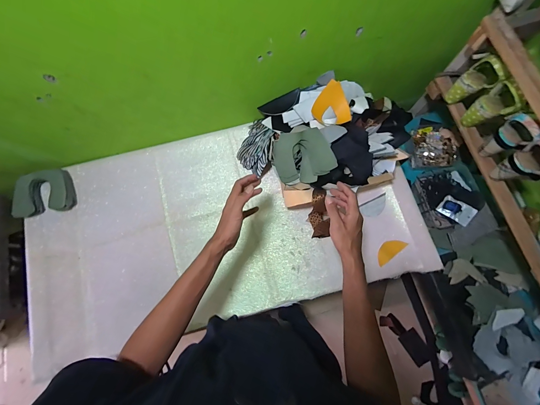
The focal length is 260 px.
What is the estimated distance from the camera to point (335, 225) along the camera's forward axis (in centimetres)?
48.1

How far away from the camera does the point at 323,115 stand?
0.714 metres

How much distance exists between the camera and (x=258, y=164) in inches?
30.59

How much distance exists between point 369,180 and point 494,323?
630mm

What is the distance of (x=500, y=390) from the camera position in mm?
777

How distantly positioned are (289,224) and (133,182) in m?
0.525

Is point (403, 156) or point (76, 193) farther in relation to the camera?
point (76, 193)

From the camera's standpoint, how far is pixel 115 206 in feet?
2.672

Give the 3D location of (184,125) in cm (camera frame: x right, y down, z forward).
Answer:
(-27.2, -24.5, 81.5)

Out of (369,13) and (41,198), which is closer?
(369,13)

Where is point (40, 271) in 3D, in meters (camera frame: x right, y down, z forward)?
(-0.654, 0.197, 0.729)

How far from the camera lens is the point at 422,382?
1.312 metres

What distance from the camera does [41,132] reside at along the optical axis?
0.671 m

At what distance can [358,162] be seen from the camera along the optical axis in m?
0.718

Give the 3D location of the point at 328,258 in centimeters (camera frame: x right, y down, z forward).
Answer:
(17.5, 16.7, 77.1)

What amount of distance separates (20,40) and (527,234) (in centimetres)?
120.2

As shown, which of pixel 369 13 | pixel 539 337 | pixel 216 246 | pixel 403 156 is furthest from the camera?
pixel 539 337

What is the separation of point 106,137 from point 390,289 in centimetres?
151.8

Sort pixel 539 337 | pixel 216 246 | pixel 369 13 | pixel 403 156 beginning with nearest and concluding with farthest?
pixel 216 246 < pixel 369 13 < pixel 403 156 < pixel 539 337

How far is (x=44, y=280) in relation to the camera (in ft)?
2.356

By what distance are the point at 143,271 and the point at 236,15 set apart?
708mm

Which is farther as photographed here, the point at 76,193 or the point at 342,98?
the point at 76,193

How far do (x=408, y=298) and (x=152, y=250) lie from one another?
137.5 cm
